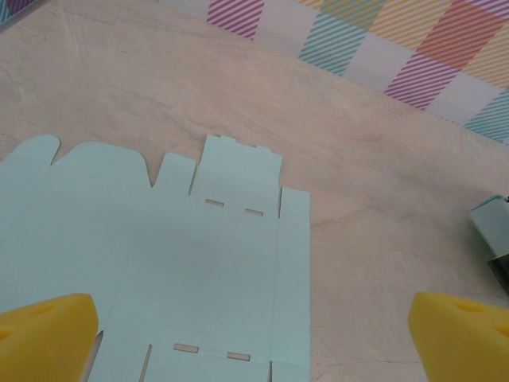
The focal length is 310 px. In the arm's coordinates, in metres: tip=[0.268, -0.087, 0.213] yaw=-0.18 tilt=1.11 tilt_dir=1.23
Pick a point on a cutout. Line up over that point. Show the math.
Cutout: at (179, 346)
Spot straight below the gripper: (174, 377)
Gap right in the image ≈ 0.001 m
Gap up in the image ≈ 0.023 m
Image right, in the arm's axes = (cos(yaw), sin(yaw)) = (cos(-0.18), sin(-0.18)) = (0.984, -0.179)
Image up, in the arm's axes = (-sin(yaw), cos(yaw)) = (0.179, 0.984)
Move = gap right × image right + gap up × image up = 0.001 × (0.984, -0.179) + 0.023 × (0.179, 0.984) = (0.005, 0.022) m
New position = tip + move = (0.268, -0.087) + (0.005, 0.022) = (0.273, -0.065) m
Length of the move = √(0.005² + 0.022²) = 0.023 m
Lined up before moving (within 0.02 m)? 0.023 ≥ 0.02, so no
